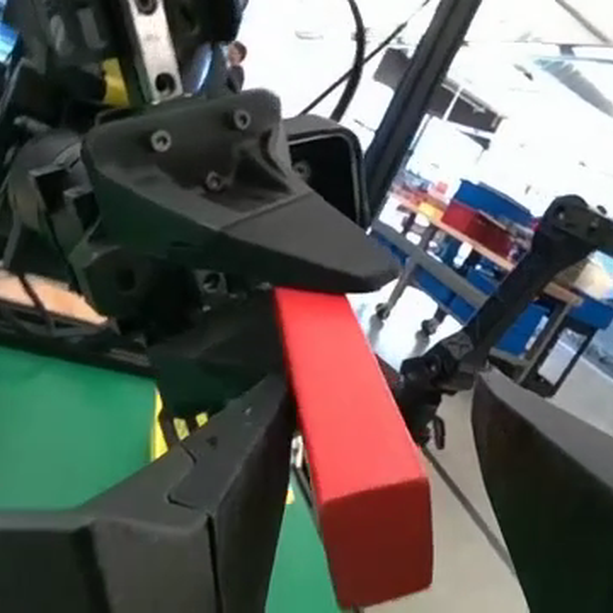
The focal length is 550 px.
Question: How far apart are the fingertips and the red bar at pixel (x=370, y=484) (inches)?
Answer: roughly 1.6 in

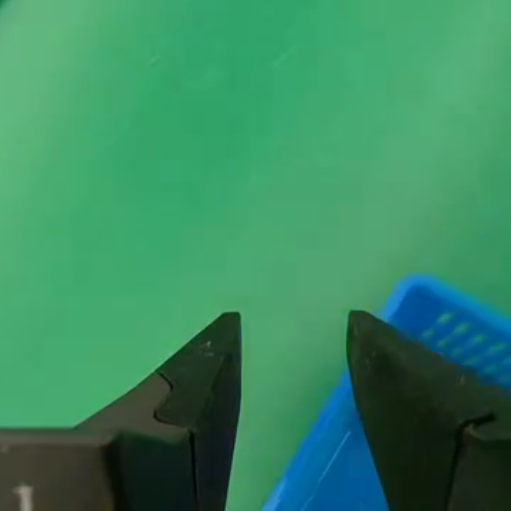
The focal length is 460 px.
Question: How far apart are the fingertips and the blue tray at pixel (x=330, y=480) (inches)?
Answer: roughly 5.0 in

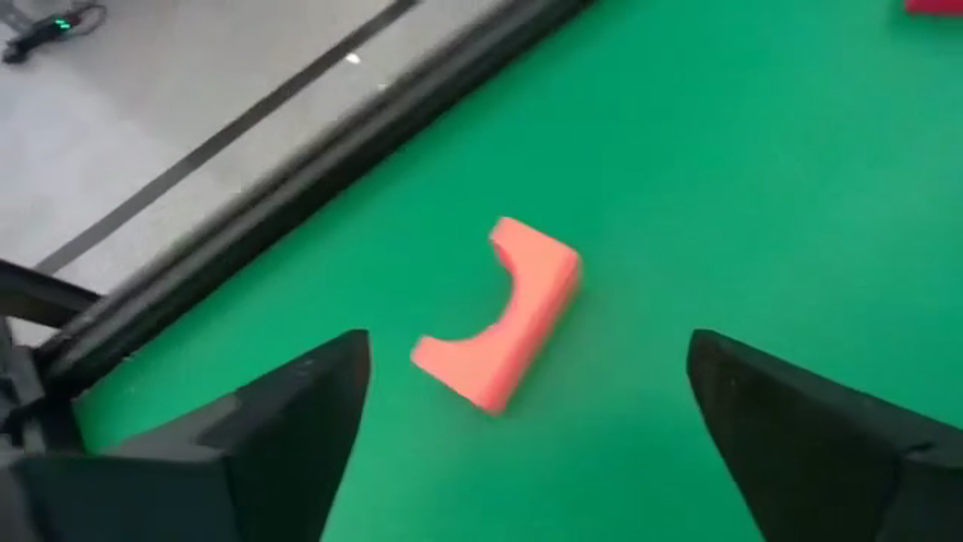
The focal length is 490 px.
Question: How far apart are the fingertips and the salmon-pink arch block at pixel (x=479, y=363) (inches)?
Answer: roughly 1.8 in

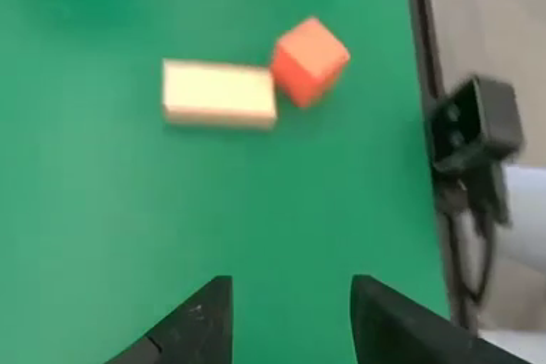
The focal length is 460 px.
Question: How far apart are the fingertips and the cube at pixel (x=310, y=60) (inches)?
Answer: roughly 7.0 in

